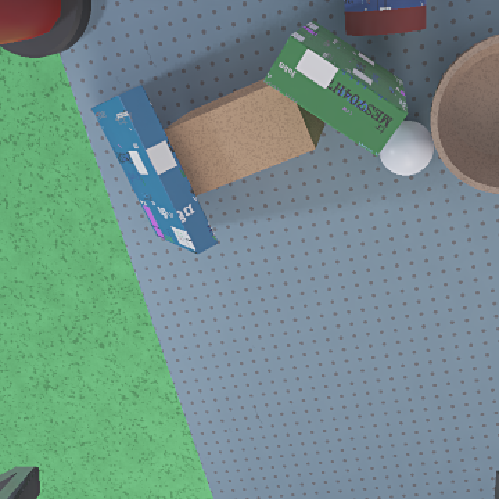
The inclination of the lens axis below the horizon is 65 degrees.
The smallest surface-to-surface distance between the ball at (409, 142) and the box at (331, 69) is 0.010 meters.
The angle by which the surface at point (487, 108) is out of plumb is 90 degrees.
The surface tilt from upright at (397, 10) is 73 degrees.
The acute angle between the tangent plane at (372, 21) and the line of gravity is 72 degrees.
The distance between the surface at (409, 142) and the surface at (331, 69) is 0.120 meters.
